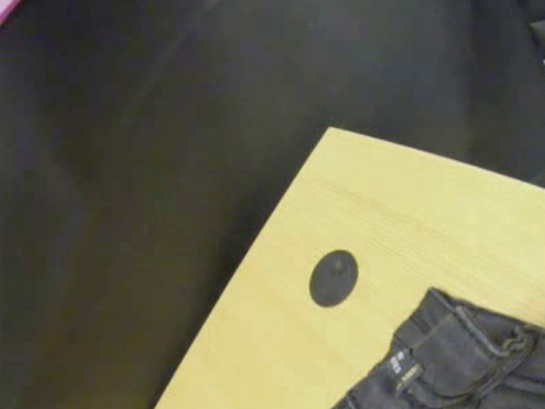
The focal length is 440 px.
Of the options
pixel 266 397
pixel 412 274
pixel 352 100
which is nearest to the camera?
pixel 412 274

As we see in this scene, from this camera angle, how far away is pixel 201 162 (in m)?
0.46

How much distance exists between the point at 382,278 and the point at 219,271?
0.780 ft

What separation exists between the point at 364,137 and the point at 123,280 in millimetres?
317

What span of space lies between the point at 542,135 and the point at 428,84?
0.38 m

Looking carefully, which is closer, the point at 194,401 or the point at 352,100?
the point at 194,401

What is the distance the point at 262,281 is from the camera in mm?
466

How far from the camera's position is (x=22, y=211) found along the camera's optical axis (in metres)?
0.36

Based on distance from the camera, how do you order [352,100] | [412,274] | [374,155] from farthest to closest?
[352,100] → [374,155] → [412,274]

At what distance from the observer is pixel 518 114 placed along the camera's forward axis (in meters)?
0.64

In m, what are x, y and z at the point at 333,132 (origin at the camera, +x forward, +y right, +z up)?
(0.508, 0.072, 0.099)

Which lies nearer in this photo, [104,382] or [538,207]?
[538,207]

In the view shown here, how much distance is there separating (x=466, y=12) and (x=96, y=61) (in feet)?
1.48

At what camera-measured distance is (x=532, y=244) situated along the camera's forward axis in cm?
25.0

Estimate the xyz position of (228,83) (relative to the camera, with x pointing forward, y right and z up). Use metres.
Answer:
(0.445, -0.049, 0.149)

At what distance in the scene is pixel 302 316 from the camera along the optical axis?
0.39m

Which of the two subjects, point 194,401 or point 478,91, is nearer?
point 194,401

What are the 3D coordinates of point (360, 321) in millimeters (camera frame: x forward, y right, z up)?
(333, 71, -108)

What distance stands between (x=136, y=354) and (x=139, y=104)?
12.89 inches

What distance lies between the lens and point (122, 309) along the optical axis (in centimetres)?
45.4

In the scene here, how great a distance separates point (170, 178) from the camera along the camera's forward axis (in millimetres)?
445

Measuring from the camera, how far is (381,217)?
37.5 cm

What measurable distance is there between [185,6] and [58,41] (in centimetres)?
13.1
